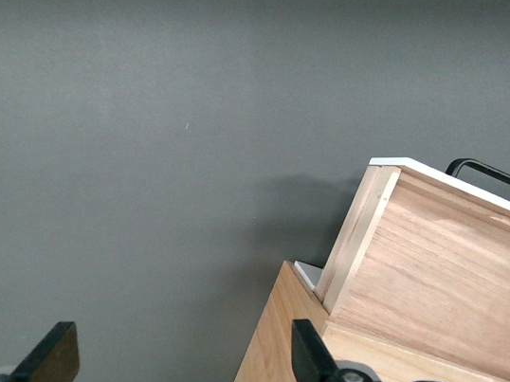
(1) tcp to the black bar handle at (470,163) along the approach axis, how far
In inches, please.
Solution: About 10 inches.
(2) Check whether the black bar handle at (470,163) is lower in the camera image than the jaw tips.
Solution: No.
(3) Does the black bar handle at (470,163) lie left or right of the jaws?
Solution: Looks like right.
